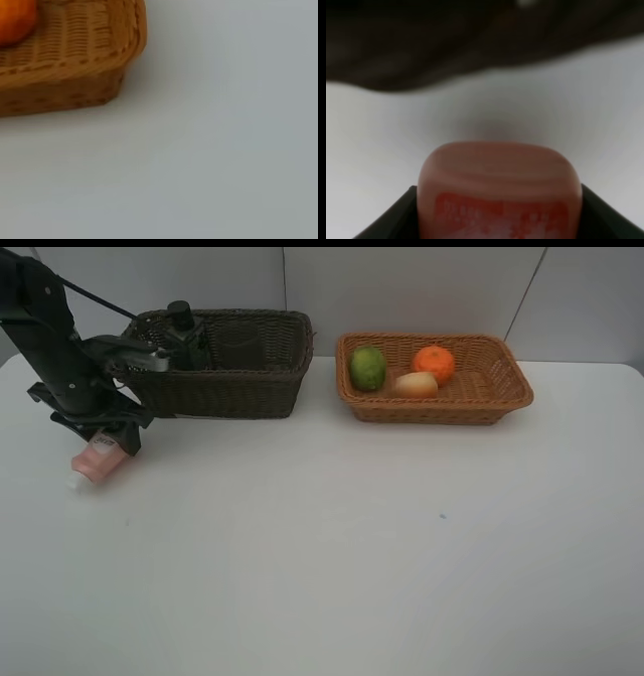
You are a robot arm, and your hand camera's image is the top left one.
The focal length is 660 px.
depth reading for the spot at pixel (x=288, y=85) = 0.55 metres.
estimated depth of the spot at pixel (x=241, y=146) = 0.50 metres.
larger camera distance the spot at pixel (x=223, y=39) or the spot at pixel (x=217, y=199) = The spot at pixel (x=223, y=39).
